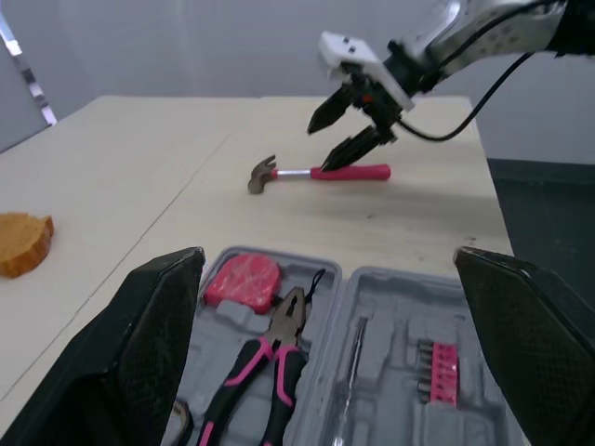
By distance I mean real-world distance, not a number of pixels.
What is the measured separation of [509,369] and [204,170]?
486 millimetres

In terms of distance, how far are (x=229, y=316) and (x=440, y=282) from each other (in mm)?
177

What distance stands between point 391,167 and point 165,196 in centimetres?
29.7

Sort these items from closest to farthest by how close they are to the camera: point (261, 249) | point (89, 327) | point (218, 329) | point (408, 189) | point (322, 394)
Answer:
1. point (89, 327)
2. point (322, 394)
3. point (218, 329)
4. point (261, 249)
5. point (408, 189)

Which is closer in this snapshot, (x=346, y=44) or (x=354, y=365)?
(x=354, y=365)

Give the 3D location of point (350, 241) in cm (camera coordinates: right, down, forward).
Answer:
(5.3, 1.7, 37.6)

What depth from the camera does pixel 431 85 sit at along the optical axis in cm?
35.3

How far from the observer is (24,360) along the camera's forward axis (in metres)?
0.299

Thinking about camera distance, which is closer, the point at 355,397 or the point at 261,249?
the point at 355,397

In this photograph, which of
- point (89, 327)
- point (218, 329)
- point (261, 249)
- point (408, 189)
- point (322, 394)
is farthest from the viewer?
point (408, 189)

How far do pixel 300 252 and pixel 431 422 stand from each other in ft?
0.625

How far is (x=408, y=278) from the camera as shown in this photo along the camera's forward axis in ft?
1.012

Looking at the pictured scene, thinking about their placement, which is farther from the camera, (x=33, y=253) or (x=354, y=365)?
(x=33, y=253)

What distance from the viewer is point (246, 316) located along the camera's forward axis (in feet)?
0.982

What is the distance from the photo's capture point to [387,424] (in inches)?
9.03

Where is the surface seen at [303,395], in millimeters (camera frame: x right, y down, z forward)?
(4, 113, 241)

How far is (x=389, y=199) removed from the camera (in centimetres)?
42.9

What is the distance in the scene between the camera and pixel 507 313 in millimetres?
78

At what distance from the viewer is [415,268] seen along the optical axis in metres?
0.340

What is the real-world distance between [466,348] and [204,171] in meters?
0.393

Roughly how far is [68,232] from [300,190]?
0.928ft

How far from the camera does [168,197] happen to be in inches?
18.56

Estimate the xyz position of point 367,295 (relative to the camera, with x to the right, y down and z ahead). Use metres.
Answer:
(0.059, 0.060, 0.310)
